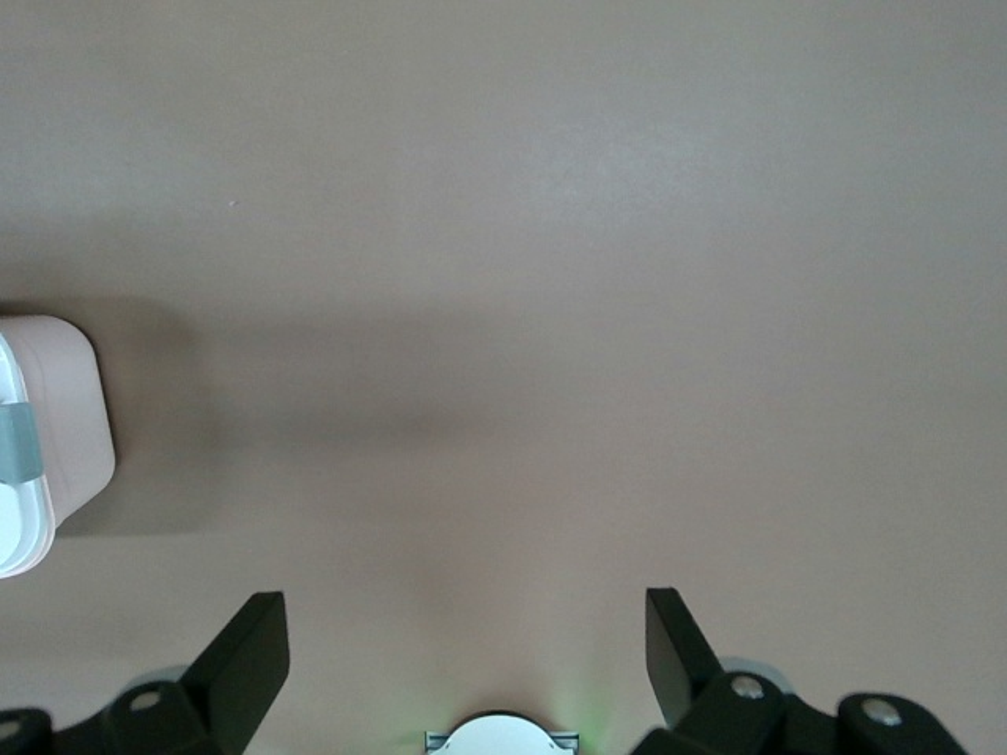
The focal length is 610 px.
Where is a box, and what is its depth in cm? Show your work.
Pixel: (62, 423)
Endpoints: (58, 318), (58, 527)
Apparent size = 527 − 318 = 209 px
Physical size ≈ 19.9 cm
Depth = focal length × physical size ÷ apparent size = 610 × 19.9 ÷ 209 = 58.1 cm
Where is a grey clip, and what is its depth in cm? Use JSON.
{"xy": [14, 441], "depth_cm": 48.2}
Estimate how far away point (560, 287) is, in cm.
60.0
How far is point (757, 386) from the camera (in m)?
0.622
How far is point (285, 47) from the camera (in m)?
0.551
